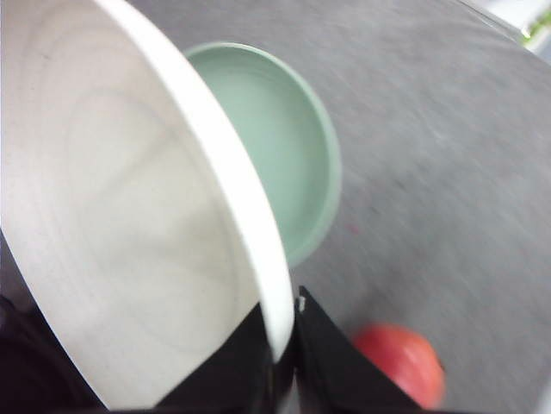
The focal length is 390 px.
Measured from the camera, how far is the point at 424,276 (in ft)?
1.388

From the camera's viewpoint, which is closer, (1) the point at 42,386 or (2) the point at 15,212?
(2) the point at 15,212

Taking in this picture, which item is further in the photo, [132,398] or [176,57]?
[132,398]

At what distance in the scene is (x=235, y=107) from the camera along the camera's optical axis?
0.342 meters

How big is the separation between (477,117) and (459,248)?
207 mm

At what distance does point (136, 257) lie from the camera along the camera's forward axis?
6.96 inches

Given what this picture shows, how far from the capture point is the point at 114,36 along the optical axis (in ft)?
0.430

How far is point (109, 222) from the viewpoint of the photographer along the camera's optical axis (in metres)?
0.180

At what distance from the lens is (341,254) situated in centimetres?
42.2

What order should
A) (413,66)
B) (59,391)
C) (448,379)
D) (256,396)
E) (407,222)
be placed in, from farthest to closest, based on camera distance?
(413,66) → (407,222) → (448,379) → (59,391) → (256,396)

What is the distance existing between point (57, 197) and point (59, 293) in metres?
0.056

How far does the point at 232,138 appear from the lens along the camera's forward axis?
0.089 metres

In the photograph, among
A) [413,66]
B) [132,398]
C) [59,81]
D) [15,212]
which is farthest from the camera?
[413,66]

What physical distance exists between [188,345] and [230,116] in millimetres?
225

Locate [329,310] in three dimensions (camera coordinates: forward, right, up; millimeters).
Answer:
(394, 43, -105)

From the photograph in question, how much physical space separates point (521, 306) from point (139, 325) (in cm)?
39.9

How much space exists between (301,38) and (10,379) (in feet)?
1.705

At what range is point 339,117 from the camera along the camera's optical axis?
1.671 feet

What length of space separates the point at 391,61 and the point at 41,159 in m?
0.502

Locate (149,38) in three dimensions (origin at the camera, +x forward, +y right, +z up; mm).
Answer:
(89, -31, 38)

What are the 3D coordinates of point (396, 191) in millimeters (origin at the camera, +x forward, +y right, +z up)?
(467, 131, 17)

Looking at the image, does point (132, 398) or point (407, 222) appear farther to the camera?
point (407, 222)

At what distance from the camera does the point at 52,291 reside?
0.721 feet
